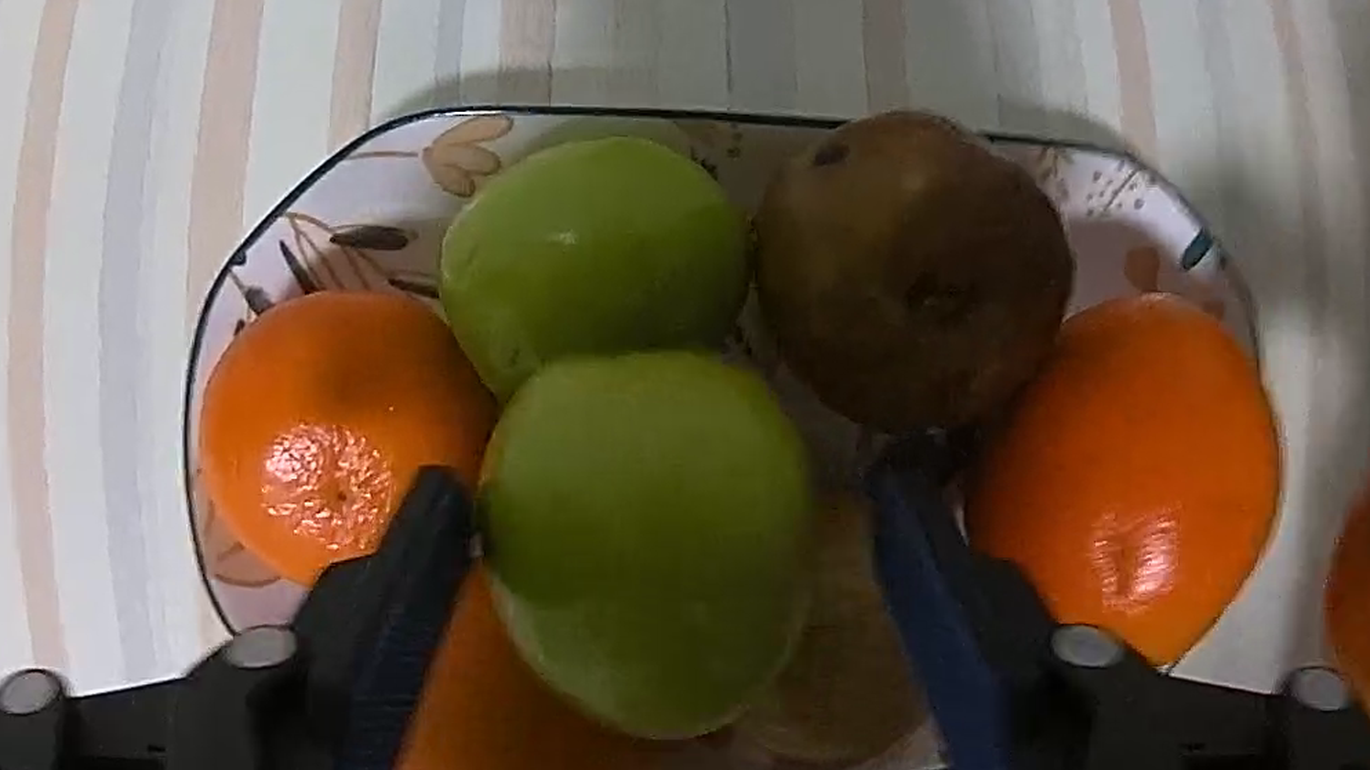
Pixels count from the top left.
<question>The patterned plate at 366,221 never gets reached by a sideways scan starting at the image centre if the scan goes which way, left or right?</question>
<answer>right</answer>
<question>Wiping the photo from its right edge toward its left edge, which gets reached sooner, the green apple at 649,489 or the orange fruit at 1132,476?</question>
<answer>the orange fruit</answer>
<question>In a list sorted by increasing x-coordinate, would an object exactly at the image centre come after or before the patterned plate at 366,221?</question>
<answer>after</answer>
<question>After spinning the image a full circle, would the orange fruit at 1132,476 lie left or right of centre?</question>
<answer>right</answer>
